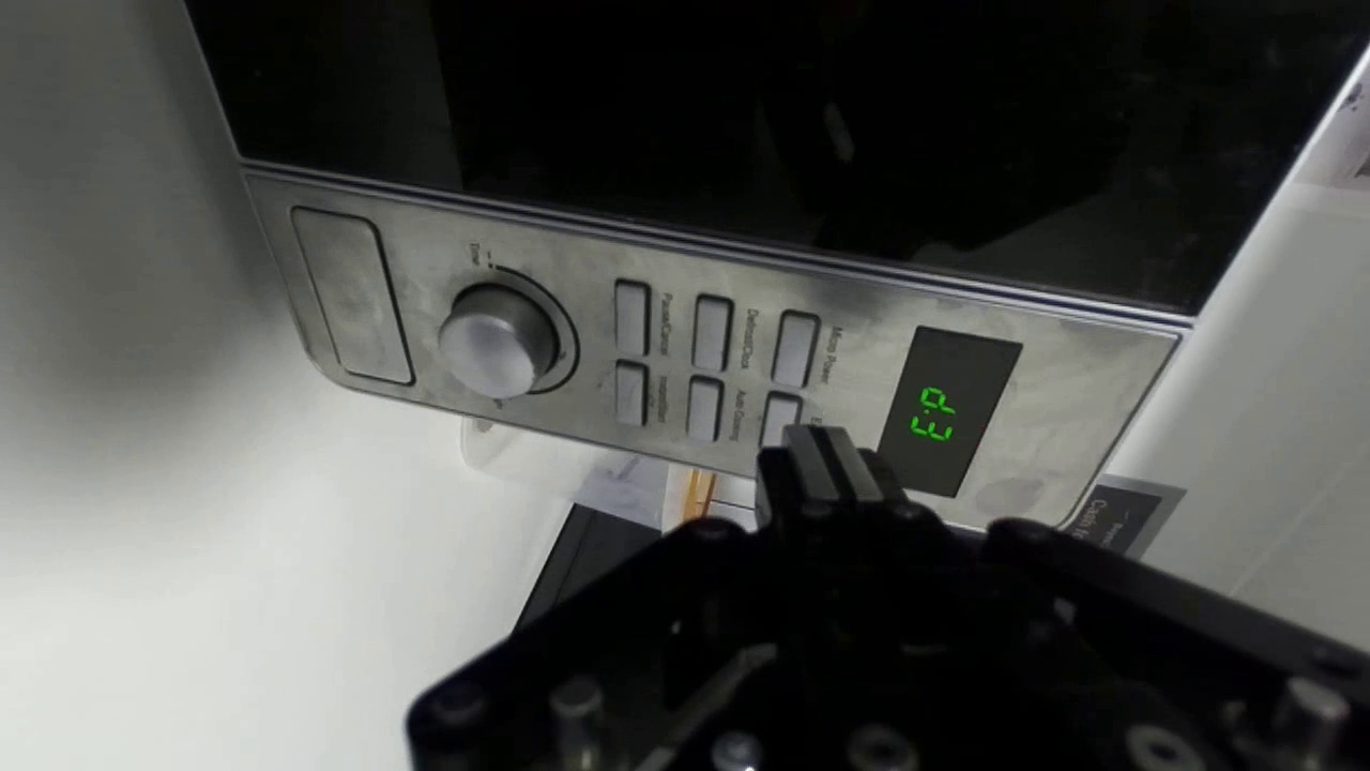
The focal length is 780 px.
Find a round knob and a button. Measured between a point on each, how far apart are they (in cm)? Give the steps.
Round knob: pixel (497, 335), depth ≈ 20.6 cm
Button: pixel (796, 322), depth ≈ 19.2 cm
Offset across the image ≈ 7.7 cm
Depth offset = 20.6 − 19.2 = 1.4 cm
Distance = √(offset across the image² + depth offset²) = √(7.7² + 1.4²) = 7.8 cm
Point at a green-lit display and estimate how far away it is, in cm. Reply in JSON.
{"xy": [934, 399], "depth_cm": 19.9}
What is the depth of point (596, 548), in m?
0.672
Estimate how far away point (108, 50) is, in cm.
18.7
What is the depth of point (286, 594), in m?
0.306
